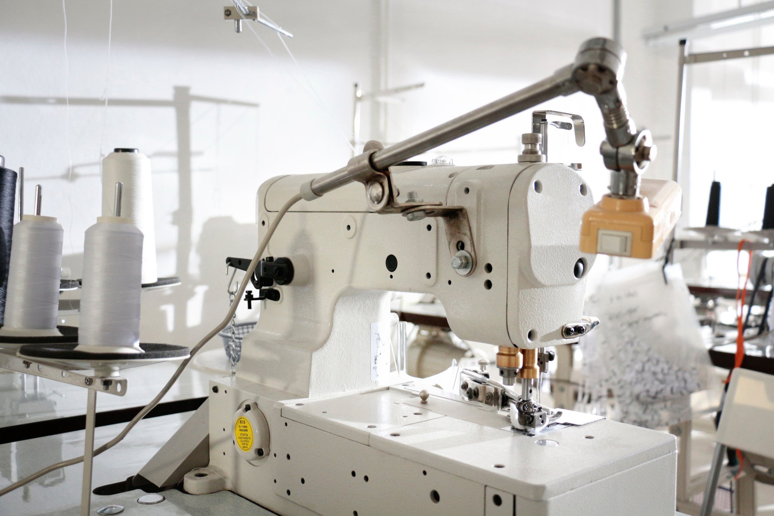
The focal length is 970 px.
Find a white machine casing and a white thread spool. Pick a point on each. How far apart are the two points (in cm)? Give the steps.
White machine casing: at (421, 250), depth ≈ 116.0 cm
White thread spool: at (111, 286), depth ≈ 112.9 cm
Difference in the image plane ≈ 36.6 cm
Depth difference = 116.0 − 112.9 = 3.1 cm
Straight-line distance = √(difference in the image plane² + depth difference²) = √(36.6² + 3.1²) = 36.7 cm
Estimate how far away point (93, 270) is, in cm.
112.6
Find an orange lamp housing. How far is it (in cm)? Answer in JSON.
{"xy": [632, 221], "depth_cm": 89.1}
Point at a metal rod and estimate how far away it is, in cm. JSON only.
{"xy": [457, 128], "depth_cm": 93.7}
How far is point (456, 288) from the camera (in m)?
1.13
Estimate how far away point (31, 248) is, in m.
1.25
